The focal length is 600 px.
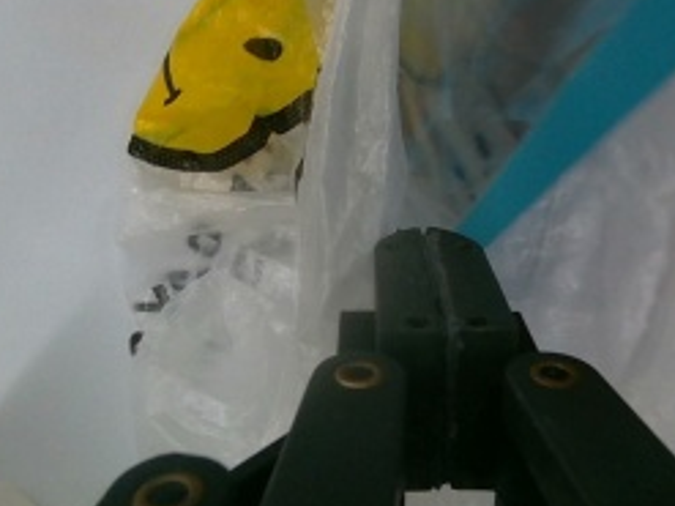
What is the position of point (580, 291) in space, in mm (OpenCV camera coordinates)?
(74, 12, 175)

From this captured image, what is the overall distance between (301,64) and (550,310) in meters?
0.10

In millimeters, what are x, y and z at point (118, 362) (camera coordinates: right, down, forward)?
(-62, 31, 172)

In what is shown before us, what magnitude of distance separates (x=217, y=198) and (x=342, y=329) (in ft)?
0.30

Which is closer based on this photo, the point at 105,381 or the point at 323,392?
the point at 323,392

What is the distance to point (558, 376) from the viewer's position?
7.2cm

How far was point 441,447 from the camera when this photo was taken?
3.16 inches

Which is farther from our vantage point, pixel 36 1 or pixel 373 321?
pixel 36 1

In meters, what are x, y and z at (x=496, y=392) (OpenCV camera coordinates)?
(0.021, 0.019, 0.079)

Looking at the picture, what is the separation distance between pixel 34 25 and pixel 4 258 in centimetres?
7.8

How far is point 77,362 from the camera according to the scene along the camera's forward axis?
0.17m

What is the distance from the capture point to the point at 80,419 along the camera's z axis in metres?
0.17

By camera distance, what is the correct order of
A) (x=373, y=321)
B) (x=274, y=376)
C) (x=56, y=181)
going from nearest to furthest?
(x=373, y=321), (x=274, y=376), (x=56, y=181)

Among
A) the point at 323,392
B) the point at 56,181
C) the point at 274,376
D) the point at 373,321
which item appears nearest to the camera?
the point at 323,392

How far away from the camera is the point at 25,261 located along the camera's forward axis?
0.585 feet

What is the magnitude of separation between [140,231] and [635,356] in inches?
5.92

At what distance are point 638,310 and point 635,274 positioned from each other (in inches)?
0.43

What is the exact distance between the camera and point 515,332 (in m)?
0.08

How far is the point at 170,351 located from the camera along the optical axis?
0.16m

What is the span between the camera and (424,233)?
0.12 meters

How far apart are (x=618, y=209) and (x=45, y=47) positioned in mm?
192

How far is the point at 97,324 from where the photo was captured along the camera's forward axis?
0.17 m

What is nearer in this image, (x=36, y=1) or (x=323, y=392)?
(x=323, y=392)
